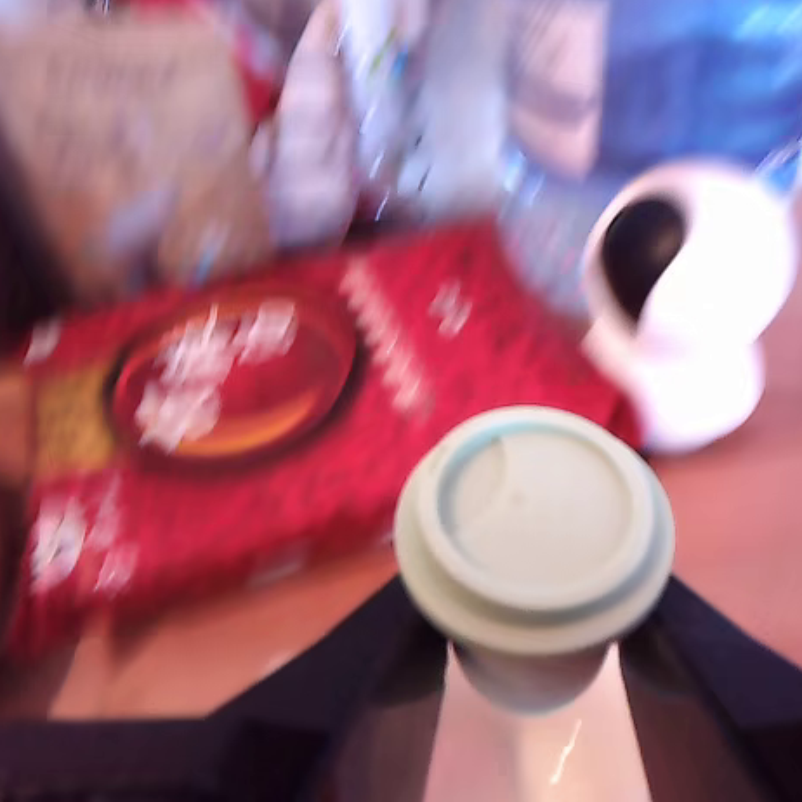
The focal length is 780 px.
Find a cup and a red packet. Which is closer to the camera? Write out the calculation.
Cup: pixel (535, 537), depth ≈ 9.8 cm
Red packet: pixel (235, 433), depth ≈ 30.4 cm
Compare the depths: 9.8 < 30.4
Closer: cup
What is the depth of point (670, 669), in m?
0.09
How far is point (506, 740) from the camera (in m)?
0.26
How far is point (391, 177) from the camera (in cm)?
42.6
